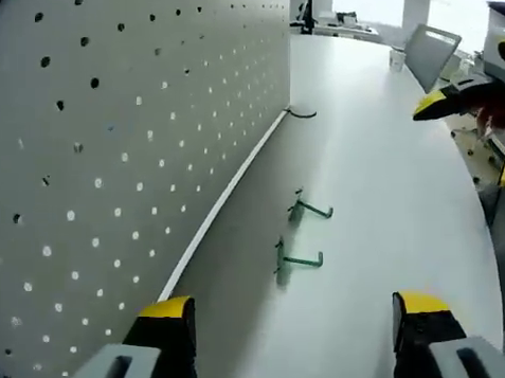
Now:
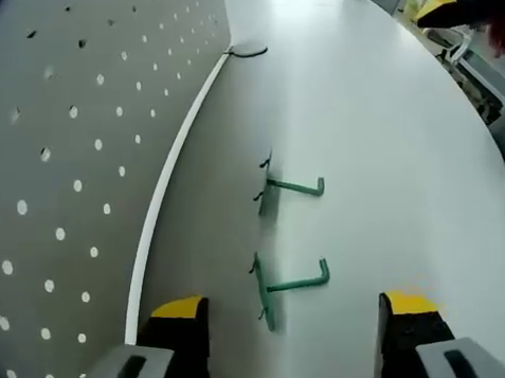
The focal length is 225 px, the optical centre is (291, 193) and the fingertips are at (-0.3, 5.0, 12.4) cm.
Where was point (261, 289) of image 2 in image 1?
[280, 257]
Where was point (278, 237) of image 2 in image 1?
[297, 235]
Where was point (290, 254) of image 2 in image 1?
[302, 245]
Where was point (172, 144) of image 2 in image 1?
[231, 178]
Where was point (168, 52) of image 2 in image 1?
[238, 95]
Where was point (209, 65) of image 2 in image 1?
[270, 118]
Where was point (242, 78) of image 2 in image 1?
[293, 136]
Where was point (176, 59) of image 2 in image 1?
[242, 102]
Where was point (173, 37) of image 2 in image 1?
[241, 81]
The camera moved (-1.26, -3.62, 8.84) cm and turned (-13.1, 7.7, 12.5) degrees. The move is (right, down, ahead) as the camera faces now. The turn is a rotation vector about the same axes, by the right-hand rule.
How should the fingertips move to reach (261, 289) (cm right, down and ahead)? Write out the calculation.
In image 1: (280, 257)
Lens distortion: small
With the camera's turn undone = (280, 257) rotated by (13.1, -7.7, -12.5) degrees = (259, 209)
Shift in y = 209 - 289 = -80 px
Pixels from centre = 209 - 193 = 16 px
Depth = (focal length * move down - pixels from centre * move ahead) / shift = (225 * (-3.62) - 16 * 8.84) / (-80) = (-814.5 - 141.44) / (-80) = -955.94 / (-80) = 11.9 cm
Right of the camera ~ -1.7 cm
Down from the camera ~ 5.4 cm
From the fingertips = (right, down, depth) - fingertips = (-1.7, 5.4, 11.9) - (-0.3, 5.0, 12.4) = (-1.4, 0.4, -0.5) cm
Between the fingers? yes
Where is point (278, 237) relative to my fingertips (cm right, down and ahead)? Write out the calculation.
In image 1: (297, 235)
Lens distortion: small
With the camera's turn undone = (297, 235) rotated by (13.1, -7.7, -12.5) degrees = (270, 184)
Shift in y = 184 - 237 = -53 px
Pixels from centre = 184 - 193 = -9 px
Depth = (focal length * move down - pixels from centre * move ahead) / shift = (225 * (-3.62) - (-9) * 8.84) / (-53) = (-814.5 - (-79.56)) / (-53) = -734.94 / (-53) = 13.9 cm
Right of the camera = (x - centre x) * depth / focal length = (278 - 291) * 13.9 / 225 = -0.8 cm
Down from the camera = (y - centre y) * depth / focal length = (237 - 193) * 13.9 / 225 = 2.7 cm
From the fingertips = (right, down, depth) - fingertips = (-0.8, 2.7, 13.9) - (-0.3, 5.0, 12.4) = (-0.5, -2.3, 1.5) cm
Between the fingers? no
